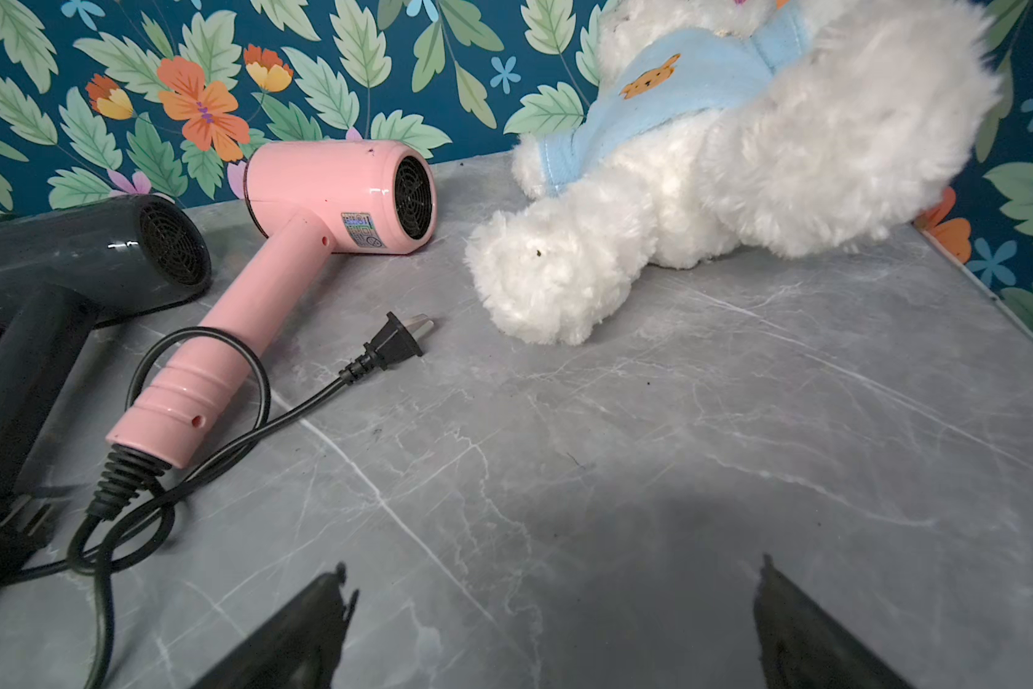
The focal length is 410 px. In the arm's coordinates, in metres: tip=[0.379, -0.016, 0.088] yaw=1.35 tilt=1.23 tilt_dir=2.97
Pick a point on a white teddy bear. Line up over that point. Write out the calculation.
White teddy bear: pixel (778, 129)
Where the gripper would land: (568, 665)
Offset right in the picture ≈ 0.094 m
Offset up in the picture ≈ 0.136 m
Picture right, in the arm's axes = (cos(yaw), sin(yaw)) = (cos(1.35), sin(1.35)) = (0.219, 0.976)
Picture up, in the arm's axes = (-sin(yaw), cos(yaw)) = (-0.976, 0.219)
Move = offset right × picture right + offset up × picture up = 0.094 × (0.219, 0.976) + 0.136 × (-0.976, 0.219) = (-0.112, 0.122) m
Target = tip + move = (0.379, -0.016) + (-0.112, 0.122) = (0.267, 0.106) m
Length of the move = √((-0.112)² + 0.122²) = 0.166 m
Already lined up (within 0.02 m)? 0.166 ≥ 0.02, so no
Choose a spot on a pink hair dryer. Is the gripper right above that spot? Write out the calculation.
Pink hair dryer: pixel (335, 195)
Where the gripper would land: (568, 665)
Offset right in the picture ≈ -0.135 m
Offset up in the picture ≈ 0.228 m
Picture right, in the arm's axes = (cos(yaw), sin(yaw)) = (cos(1.35), sin(1.35)) = (0.219, 0.976)
Picture up, in the arm's axes = (-sin(yaw), cos(yaw)) = (-0.976, 0.219)
Move = offset right × picture right + offset up × picture up = -0.135 × (0.219, 0.976) + 0.228 × (-0.976, 0.219) = (-0.252, -0.082) m
Target = tip + move = (0.379, -0.016) + (-0.252, -0.082) = (0.127, -0.098) m
Length of the move = √((-0.252)² + (-0.082)²) = 0.265 m
Lined up (within 0.02 m)? 0.265 ≥ 0.02, so no
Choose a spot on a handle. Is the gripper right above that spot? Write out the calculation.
Handle: pixel (179, 406)
Where the gripper would land: (568, 665)
Offset right in the picture ≈ -0.191 m
Offset up in the picture ≈ 0.099 m
Picture right, in the arm's axes = (cos(yaw), sin(yaw)) = (cos(1.35), sin(1.35)) = (0.219, 0.976)
Picture up, in the arm's axes = (-sin(yaw), cos(yaw)) = (-0.976, 0.219)
Move = offset right × picture right + offset up × picture up = -0.191 × (0.219, 0.976) + 0.099 × (-0.976, 0.219) = (-0.138, -0.165) m
Target = tip + move = (0.379, -0.016) + (-0.138, -0.165) = (0.241, -0.181) m
Length of the move = √((-0.138)² + (-0.165)²) = 0.215 m
Lined up (within 0.02 m)? 0.215 ≥ 0.02, so no
